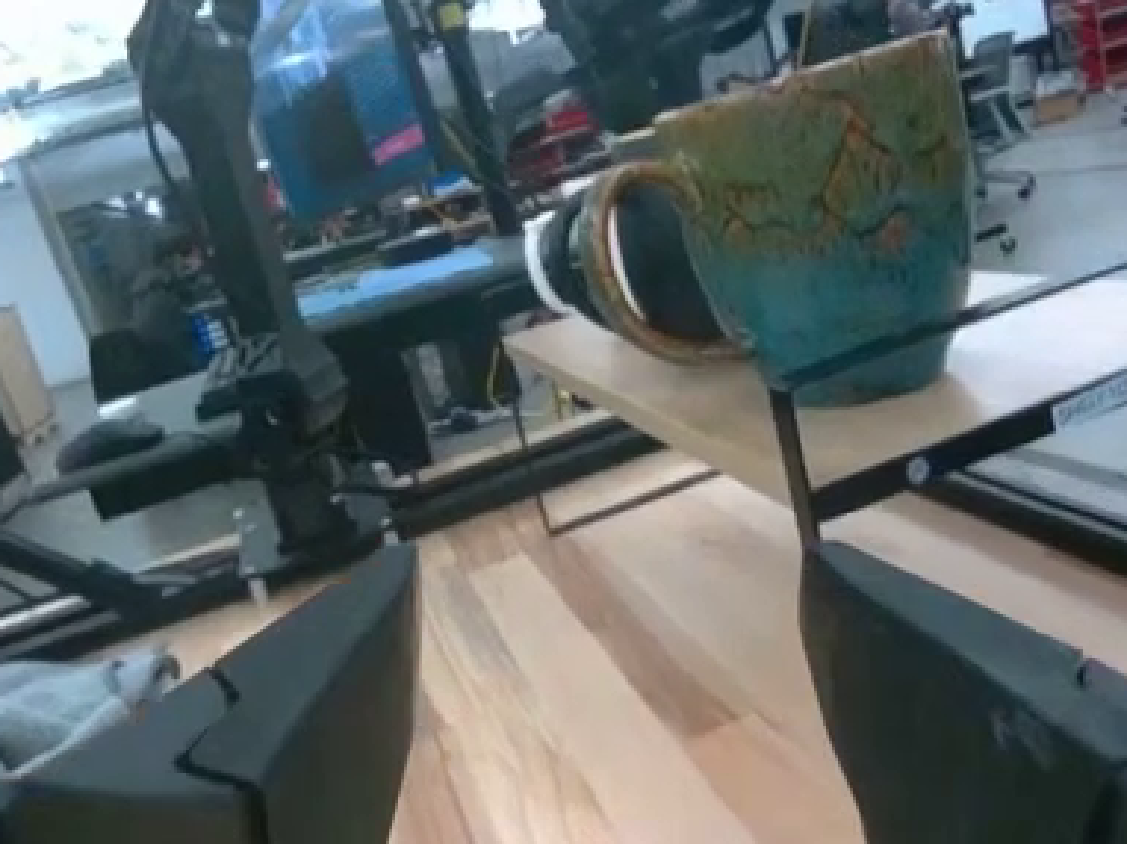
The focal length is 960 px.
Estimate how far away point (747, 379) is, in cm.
40.5
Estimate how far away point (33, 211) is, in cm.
409.8
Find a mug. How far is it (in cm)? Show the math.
Pixel: (806, 169)
Edges: (587, 288), (970, 167)
Size in pixels = sqrt((970 - 587)**2 + (288 - 167)**2) = 402 px
Real size ~ 12.8 cm
Distance = focal length * real size / size in pixels = 960 * 12.8 / 402 = 30.6 cm
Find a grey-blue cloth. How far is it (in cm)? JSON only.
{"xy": [39, 703], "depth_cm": 55.7}
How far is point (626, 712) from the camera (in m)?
0.462
